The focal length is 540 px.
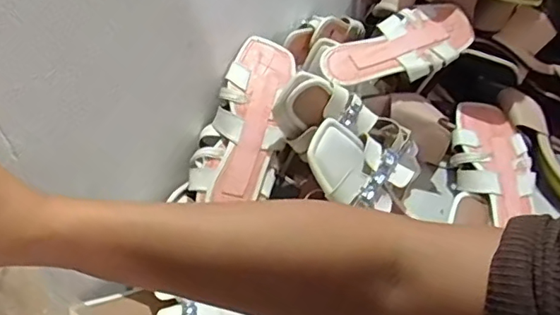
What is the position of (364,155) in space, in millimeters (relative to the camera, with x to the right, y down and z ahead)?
(101, -2, 643)

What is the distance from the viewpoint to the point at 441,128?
2.310ft

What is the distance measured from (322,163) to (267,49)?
17.0 cm

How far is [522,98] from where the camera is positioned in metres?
0.739

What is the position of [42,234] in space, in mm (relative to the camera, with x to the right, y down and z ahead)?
(-113, 37, 254)

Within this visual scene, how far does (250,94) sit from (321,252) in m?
0.382

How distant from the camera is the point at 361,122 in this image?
65.3 centimetres

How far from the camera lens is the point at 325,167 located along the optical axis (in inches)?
23.54

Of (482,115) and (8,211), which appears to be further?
(482,115)

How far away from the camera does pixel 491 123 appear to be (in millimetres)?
732

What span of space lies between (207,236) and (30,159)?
269mm

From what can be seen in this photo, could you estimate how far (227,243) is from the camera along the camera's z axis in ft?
0.942

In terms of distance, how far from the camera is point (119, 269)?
0.906ft

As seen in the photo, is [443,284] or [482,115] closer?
[443,284]

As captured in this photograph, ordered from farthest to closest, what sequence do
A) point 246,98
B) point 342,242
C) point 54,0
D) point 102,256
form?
point 246,98 → point 54,0 → point 342,242 → point 102,256

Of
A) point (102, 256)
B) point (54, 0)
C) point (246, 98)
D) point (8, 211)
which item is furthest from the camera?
point (246, 98)

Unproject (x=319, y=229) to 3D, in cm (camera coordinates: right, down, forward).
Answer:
(2.2, 4.0, 29.8)

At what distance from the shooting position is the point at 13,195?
24.8 cm

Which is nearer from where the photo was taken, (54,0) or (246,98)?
(54,0)

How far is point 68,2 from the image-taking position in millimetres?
454

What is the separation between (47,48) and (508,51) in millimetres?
565

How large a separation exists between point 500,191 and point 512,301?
1.536 ft

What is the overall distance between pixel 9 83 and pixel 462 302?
0.379 m
